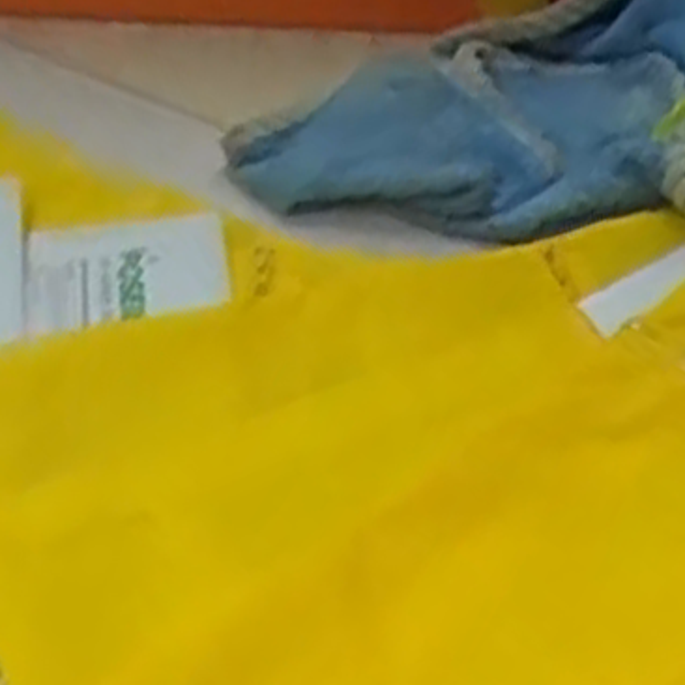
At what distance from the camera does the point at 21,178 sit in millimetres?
555

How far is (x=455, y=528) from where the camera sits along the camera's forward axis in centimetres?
44.2

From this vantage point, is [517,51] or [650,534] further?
[517,51]

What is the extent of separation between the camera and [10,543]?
40.1cm

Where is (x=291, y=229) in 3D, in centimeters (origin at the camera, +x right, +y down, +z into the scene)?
(-1.9, -4.2, 54.5)

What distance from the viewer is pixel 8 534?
1.321 feet

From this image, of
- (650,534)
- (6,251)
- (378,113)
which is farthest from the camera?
(378,113)

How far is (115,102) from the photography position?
0.596 m

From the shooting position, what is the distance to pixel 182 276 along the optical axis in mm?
496

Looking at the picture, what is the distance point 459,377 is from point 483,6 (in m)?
0.206

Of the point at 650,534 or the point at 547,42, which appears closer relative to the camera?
the point at 650,534

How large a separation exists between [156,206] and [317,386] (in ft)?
0.372

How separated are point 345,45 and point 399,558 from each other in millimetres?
268

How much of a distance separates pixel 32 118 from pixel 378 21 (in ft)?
0.510

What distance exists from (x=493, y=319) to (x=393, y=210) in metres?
0.071

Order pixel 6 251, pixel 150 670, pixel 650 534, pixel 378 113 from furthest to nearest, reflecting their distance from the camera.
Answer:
pixel 378 113 > pixel 6 251 > pixel 650 534 > pixel 150 670

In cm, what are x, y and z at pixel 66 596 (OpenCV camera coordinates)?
(-7.2, 6.6, 39.4)

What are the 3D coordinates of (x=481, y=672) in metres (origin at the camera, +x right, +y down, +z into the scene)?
(0.039, 0.091, 0.407)

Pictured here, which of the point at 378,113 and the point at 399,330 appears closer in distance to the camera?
the point at 399,330

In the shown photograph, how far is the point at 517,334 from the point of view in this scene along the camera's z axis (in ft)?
1.618

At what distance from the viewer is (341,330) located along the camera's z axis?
1.587 feet

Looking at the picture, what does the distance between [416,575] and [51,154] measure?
0.782ft

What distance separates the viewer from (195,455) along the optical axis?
0.434 metres
